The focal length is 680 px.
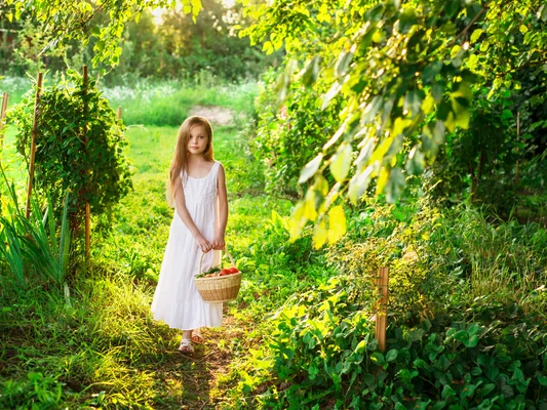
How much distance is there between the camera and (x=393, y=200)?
1.84 meters

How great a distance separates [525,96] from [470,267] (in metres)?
4.30

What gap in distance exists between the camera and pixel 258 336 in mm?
4468

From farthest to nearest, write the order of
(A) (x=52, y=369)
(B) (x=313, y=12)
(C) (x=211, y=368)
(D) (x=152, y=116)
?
(D) (x=152, y=116)
(B) (x=313, y=12)
(C) (x=211, y=368)
(A) (x=52, y=369)

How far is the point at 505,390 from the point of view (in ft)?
10.4

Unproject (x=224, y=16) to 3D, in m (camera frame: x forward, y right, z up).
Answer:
(24.33, -1.75, 6.70)

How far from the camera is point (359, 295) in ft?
12.4

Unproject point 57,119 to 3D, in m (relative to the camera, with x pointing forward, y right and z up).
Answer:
(4.87, -1.54, 0.61)

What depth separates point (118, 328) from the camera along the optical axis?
417 centimetres

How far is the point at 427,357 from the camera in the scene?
345 cm

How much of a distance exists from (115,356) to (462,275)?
2.31 metres

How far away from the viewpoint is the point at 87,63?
691 inches

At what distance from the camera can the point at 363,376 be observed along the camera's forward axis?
341 cm

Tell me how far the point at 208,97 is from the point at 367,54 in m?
14.5

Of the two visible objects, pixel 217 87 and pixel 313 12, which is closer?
pixel 313 12

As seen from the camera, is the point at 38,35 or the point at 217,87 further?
the point at 217,87

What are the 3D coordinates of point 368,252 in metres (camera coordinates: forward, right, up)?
(3.67, 0.51, -0.26)

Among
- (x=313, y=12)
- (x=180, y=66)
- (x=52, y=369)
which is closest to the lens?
(x=52, y=369)

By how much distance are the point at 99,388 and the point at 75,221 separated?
1.82m

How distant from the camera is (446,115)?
1900mm

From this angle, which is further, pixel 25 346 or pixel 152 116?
pixel 152 116

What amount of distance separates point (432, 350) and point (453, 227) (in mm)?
2116

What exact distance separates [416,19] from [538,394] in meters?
2.06
